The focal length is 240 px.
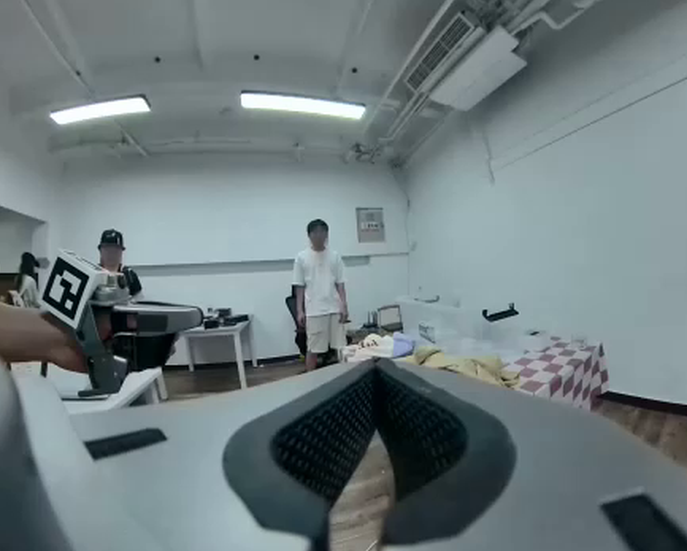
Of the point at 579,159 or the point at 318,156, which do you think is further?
the point at 318,156

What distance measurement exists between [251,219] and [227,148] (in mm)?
1092

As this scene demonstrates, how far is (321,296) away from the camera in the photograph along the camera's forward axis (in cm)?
225.7

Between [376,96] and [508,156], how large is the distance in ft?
5.265

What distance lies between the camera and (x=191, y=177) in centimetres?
299.6

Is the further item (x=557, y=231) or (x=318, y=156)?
(x=318, y=156)

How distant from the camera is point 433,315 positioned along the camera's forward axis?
3.254 ft

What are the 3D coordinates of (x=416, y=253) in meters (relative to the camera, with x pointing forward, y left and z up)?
(3.633, -1.144, 0.337)

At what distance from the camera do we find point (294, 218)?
3.365 m

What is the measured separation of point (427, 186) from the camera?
3155 millimetres

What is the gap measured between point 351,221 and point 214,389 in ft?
9.315

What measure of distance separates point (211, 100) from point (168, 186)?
53.89 inches

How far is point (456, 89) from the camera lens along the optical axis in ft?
5.525

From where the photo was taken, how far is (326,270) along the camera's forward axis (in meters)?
2.268

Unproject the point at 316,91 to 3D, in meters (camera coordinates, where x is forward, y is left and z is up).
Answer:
(2.167, 0.354, 1.973)

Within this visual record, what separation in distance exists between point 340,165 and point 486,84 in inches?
93.67

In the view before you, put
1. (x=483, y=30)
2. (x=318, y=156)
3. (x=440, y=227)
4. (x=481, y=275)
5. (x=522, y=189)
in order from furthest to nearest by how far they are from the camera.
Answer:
(x=318, y=156)
(x=440, y=227)
(x=481, y=275)
(x=522, y=189)
(x=483, y=30)

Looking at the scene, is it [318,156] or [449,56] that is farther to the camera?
[318,156]

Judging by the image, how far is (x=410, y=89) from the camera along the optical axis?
222.2 cm

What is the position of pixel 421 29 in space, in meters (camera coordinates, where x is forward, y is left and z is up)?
(1.490, -0.658, 2.311)

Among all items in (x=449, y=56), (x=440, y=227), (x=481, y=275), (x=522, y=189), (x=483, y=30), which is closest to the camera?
(x=483, y=30)

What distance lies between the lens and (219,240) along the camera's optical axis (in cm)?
313.9

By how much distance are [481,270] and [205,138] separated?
373.1 centimetres
